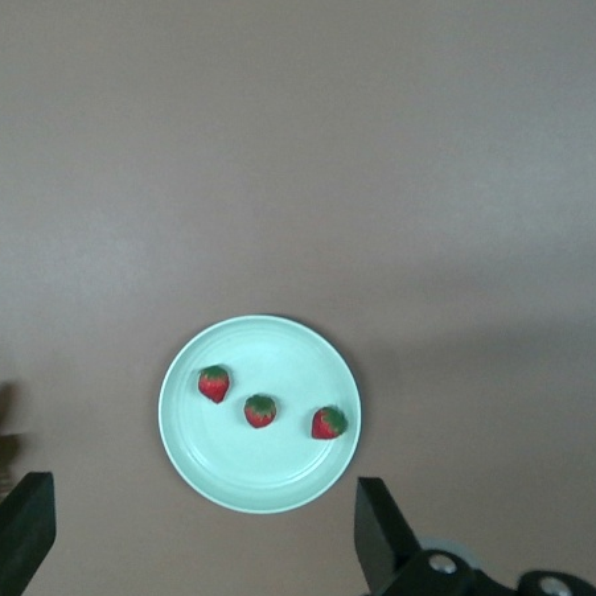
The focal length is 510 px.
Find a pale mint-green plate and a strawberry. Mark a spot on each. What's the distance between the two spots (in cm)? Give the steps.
Pale mint-green plate: at (267, 471), depth ≈ 52.6 cm
Strawberry: at (214, 379), depth ≈ 50.0 cm
Gap in the image plane ≈ 11.1 cm
Depth gap = 52.6 - 50.0 = 2.6 cm
Total distance = √(gap in the image plane² + depth gap²) = √(11.1² + 2.6²) = 11.4 cm
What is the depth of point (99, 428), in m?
0.542
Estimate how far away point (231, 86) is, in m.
0.502
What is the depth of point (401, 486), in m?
0.523
